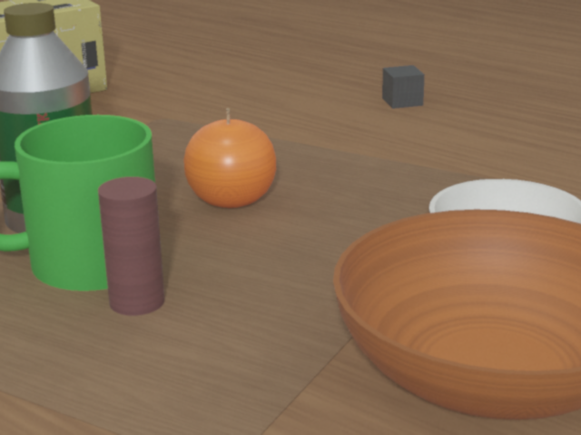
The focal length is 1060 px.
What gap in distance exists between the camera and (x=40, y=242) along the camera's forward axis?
23.73 inches

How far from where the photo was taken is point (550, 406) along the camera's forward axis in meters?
0.451

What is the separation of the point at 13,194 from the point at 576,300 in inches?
13.61

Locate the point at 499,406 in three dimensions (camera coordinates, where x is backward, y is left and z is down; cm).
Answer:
(-45.1, -8.9, 8.0)

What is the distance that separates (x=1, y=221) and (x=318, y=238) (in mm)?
210

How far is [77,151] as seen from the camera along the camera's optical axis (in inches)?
25.49

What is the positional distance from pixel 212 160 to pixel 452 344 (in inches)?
8.29

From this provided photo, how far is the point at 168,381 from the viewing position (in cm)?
52.2

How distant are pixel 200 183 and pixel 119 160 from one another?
10.7cm

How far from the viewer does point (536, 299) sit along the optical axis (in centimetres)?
56.6

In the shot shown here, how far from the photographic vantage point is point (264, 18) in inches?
45.08

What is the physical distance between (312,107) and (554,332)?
0.385m

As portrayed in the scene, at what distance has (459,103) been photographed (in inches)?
34.93

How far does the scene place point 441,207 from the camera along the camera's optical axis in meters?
0.648

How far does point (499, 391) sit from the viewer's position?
44.3 cm

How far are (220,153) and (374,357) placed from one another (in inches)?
9.27

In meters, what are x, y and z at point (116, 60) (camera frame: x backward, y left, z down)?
(-1.016, 0.168, -0.152)

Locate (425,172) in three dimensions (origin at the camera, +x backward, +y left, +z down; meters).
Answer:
(-0.755, -0.096, -0.032)
